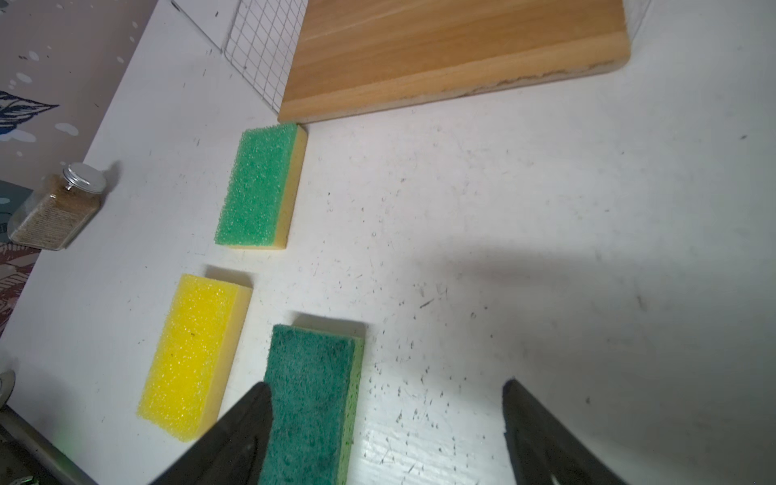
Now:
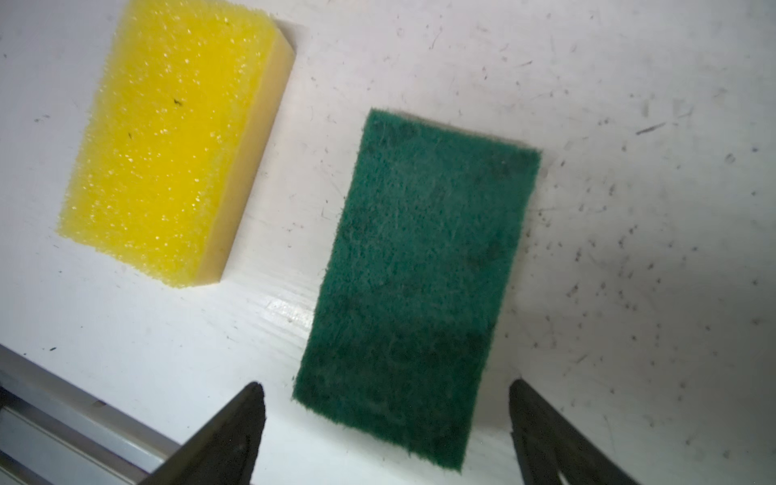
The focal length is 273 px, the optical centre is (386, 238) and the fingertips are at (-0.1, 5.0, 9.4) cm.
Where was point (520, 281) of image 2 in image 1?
[369, 414]
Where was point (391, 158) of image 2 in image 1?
[282, 351]
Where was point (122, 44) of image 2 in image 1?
[173, 308]
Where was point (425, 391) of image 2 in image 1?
out of view
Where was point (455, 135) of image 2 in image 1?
[310, 334]
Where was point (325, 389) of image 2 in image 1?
out of view
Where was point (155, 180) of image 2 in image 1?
[180, 378]
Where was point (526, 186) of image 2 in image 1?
[344, 359]
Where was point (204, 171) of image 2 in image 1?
[201, 370]
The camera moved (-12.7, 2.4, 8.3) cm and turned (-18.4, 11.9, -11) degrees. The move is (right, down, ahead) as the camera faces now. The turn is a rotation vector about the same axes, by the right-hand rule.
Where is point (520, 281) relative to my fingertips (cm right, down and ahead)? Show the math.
In image 1: (369, 414)
Lens distortion: small
Without the rotation = (369, 414) rotated by (18.4, -11.9, 11) degrees = (294, 302)
Shift in x = 294 - 520 = -226 px
Pixels from centre = 294 - 386 = -92 px
Depth = (focal length * move right - pixels from centre * move ahead) / shift = (273 * (-12.7) - (-92) * 8.3) / (-226) = (-3467.1 - (-763.6)) / (-226) = -2703.5 / (-226) = 12.0 cm
Right of the camera = (x - centre x) * depth / focal length = (520 - 386) * 12.0 / 273 = 5.9 cm
Down from the camera = (y - centre y) * depth / focal length = (281 - 238) * 12.0 / 273 = 1.9 cm
From the fingertips = (right, down, depth) - fingertips = (5.9, 1.9, 12.0) - (-0.1, 5.0, 9.4) = (6.0, -3.1, 2.6) cm
Between the fingers? no
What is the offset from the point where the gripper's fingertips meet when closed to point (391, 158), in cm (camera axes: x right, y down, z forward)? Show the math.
In image 1: (282, 351)
Lens distortion: small
Without the rotation = (282, 351) rotated by (18.4, -11.9, 11) degrees = (208, 237)
Shift in x = 208 - 391 = -183 px
Pixels from centre = 208 - 386 = -178 px
Depth = (focal length * move right - pixels from centre * move ahead) / shift = (273 * (-12.7) - (-178) * 8.3) / (-183) = (-3467.1 - (-1477.4)) / (-183) = -1989.7 / (-183) = 10.9 cm
Right of the camera ≈ 0.2 cm
Down from the camera ≈ -3.0 cm
From the fingertips = (right, down, depth) - fingertips = (0.2, -3.0, 10.9) - (-0.1, 5.0, 9.4) = (0.3, -8.0, 1.5) cm
Between the fingers? no
